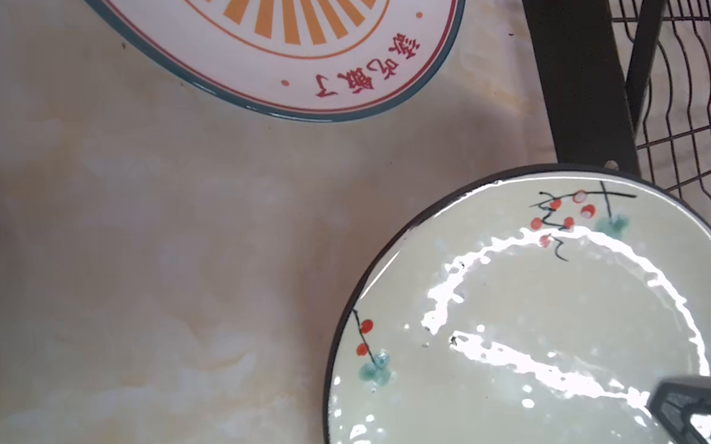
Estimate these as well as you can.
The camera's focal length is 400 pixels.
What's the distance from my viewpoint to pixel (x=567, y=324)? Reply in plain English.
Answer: The distance from the camera to pixel (x=567, y=324) is 16.6 centimetres.
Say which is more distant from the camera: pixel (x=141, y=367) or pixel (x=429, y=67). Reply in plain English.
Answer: Between pixel (x=141, y=367) and pixel (x=429, y=67), the greater distance from the camera belongs to pixel (x=429, y=67).
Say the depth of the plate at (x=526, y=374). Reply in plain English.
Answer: The camera's distance to the plate at (x=526, y=374) comes out to 17.0 centimetres.
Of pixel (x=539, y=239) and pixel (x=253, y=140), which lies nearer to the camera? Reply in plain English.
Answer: Depth-wise, of pixel (x=539, y=239) and pixel (x=253, y=140), the nearer is pixel (x=539, y=239).
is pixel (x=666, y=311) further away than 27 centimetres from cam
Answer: no
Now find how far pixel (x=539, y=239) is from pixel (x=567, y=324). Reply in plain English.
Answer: Taking depth into account, pixel (x=567, y=324) and pixel (x=539, y=239) are 4.1 centimetres apart.
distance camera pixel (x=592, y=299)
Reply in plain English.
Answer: Seen from the camera, pixel (x=592, y=299) lies at a depth of 16.4 centimetres.
